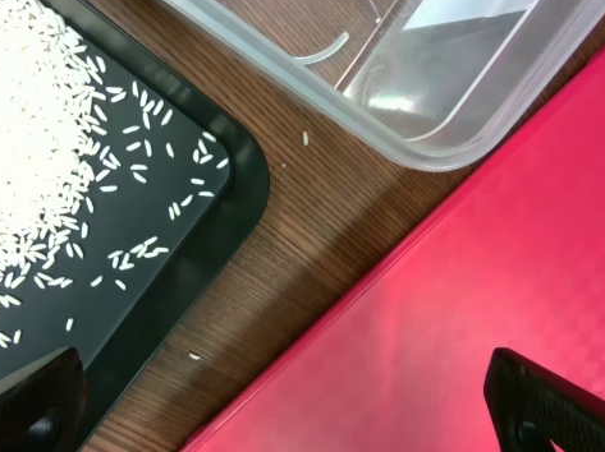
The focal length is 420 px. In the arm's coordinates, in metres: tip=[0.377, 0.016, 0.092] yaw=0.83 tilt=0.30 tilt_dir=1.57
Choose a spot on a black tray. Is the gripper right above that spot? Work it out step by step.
Black tray: pixel (224, 184)
Spot straight below the gripper: (237, 242)
Gap right in the picture: about -0.006 m
Gap up in the picture: about 0.027 m
Picture right, in the arm's axes = (cos(yaw), sin(yaw)) = (cos(0.83), sin(0.83)) = (0.675, 0.738)
Picture up, in the arm's axes = (-sin(yaw), cos(yaw)) = (-0.738, 0.675)
Move = gap right * picture right + gap up * picture up = -0.006 * (0.675, 0.738) + 0.027 * (-0.738, 0.675) = (-0.024, 0.014) m
New position = tip + move = (0.377, 0.016) + (-0.024, 0.014) = (0.353, 0.030) m
Length of the move = sqrt((-0.024)^2 + 0.014^2) = 0.028 m
Lined up (within 0.02 m)? 0.028 >= 0.02, so no
